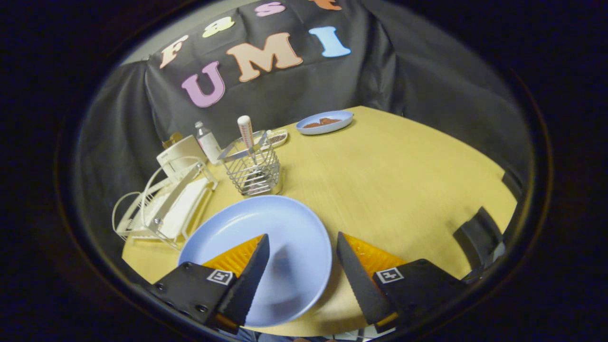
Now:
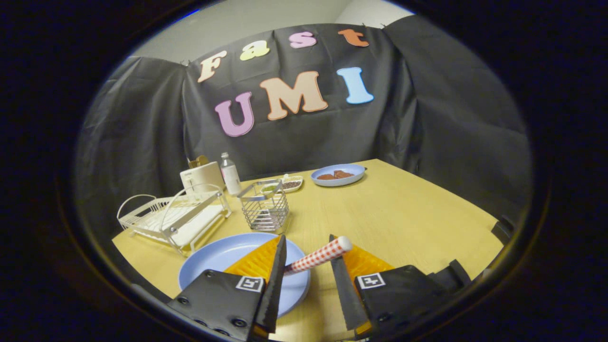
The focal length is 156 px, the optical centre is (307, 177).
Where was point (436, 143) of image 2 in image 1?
[421, 93]
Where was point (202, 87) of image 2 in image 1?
[164, 71]
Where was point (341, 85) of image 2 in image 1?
[315, 42]
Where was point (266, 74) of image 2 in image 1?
[232, 42]
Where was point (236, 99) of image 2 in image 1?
[203, 70]
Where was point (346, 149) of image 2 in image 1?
[327, 100]
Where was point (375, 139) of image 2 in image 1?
[357, 88]
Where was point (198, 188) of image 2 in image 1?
[177, 165]
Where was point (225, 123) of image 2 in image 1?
[195, 96]
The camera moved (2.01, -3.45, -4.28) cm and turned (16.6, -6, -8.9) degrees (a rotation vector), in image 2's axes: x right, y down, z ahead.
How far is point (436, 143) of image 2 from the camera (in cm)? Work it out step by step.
In image 1: (421, 93)
Lens distortion: too large to triangulate
Depth by eye ≈ 65.9 cm
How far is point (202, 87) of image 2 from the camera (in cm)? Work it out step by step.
In image 1: (164, 71)
Lens distortion: too large to triangulate
Depth by eye ≈ 78.7 cm
